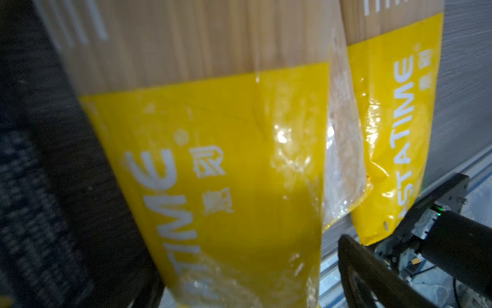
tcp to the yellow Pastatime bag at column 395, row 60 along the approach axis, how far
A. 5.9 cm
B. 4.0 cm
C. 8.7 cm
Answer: B
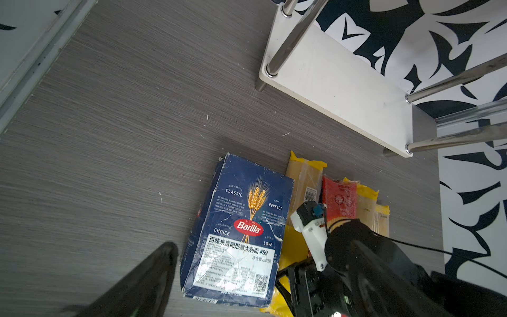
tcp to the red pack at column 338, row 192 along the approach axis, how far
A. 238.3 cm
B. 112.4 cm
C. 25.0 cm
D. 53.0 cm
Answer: C
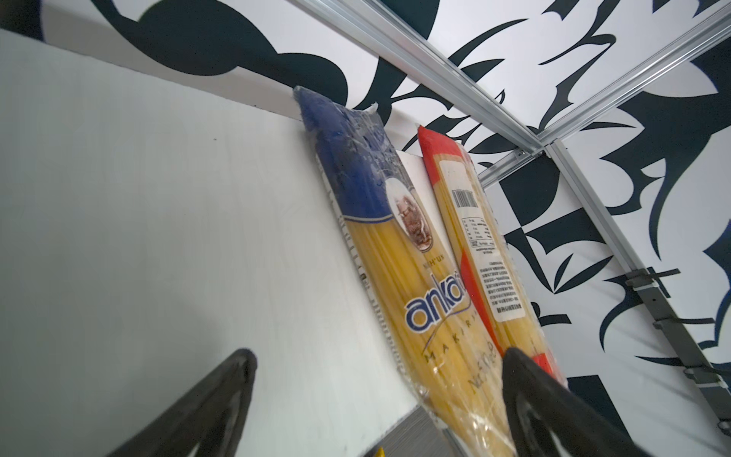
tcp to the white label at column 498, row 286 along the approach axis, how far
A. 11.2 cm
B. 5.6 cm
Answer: A
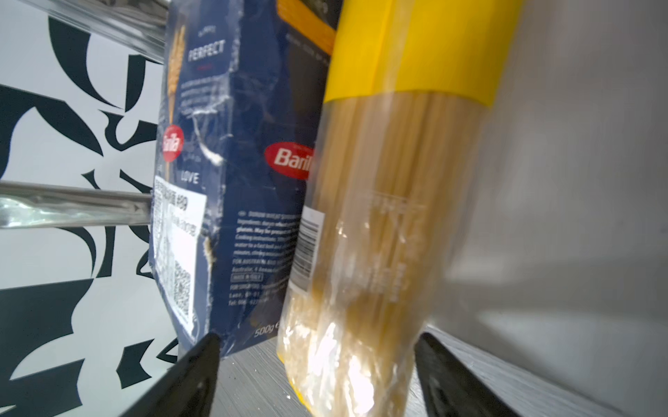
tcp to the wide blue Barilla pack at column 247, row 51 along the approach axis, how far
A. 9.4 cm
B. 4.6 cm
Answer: B
